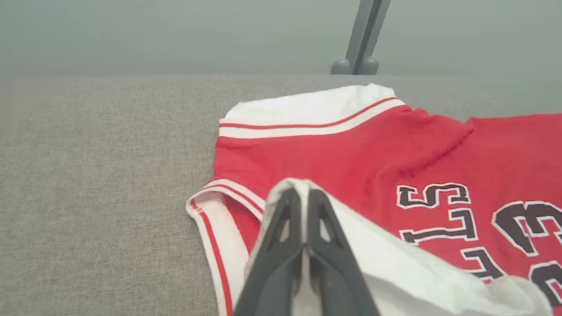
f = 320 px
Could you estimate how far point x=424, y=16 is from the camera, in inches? 26.0 inches
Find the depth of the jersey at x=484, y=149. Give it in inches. 11.2 inches
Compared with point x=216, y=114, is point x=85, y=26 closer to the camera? No
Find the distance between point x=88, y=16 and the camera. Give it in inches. 21.6 inches
